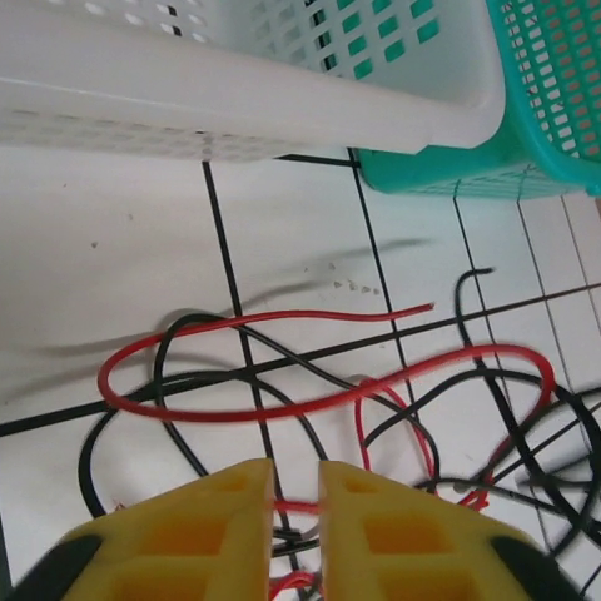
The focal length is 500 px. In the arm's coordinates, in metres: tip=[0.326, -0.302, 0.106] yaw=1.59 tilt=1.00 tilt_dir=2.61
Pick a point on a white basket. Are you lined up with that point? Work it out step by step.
White basket: pixel (177, 78)
Spot straight below the gripper: (109, 478)
Offset right in the picture: about -0.036 m, ignoring height (the point only appears right of the landing spot because of the viewpoint)
Offset up in the picture: about 0.068 m
Picture right, in the arm's axes = (cos(yaw), sin(yaw)) = (cos(1.59), sin(1.59)) = (-0.019, 1.000)
Picture up, in the arm's axes = (-sin(yaw), cos(yaw)) = (-1.000, -0.019)
Move = offset right * picture right + offset up * picture up = -0.036 * (-0.019, 1.000) + 0.068 * (-1.000, -0.019) = (-0.067, -0.037) m
Target = tip + move = (0.326, -0.302) + (-0.067, -0.037) = (0.259, -0.339) m
Length of the move = sqrt((-0.067)^2 + (-0.037)^2) = 0.077 m
Lined up (within 0.02 m)? 0.077 >= 0.02, so no
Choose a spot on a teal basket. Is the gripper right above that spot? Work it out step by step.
Teal basket: pixel (585, 125)
Spot straight below the gripper: (109, 478)
Offset right in the picture: about 0.307 m
Offset up in the picture: about 0.254 m
Picture right, in the arm's axes = (cos(yaw), sin(yaw)) = (cos(1.59), sin(1.59)) = (-0.019, 1.000)
Picture up, in the arm's axes = (-sin(yaw), cos(yaw)) = (-1.000, -0.019)
Move = offset right * picture right + offset up * picture up = 0.307 * (-0.019, 1.000) + 0.254 * (-1.000, -0.019) = (-0.260, 0.302) m
Target = tip + move = (0.326, -0.302) + (-0.260, 0.302) = (0.066, 0.000) m
Length of the move = sqrt((-0.260)^2 + 0.302^2) = 0.399 m
Lined up (within 0.02 m)? 0.399 >= 0.02, so no
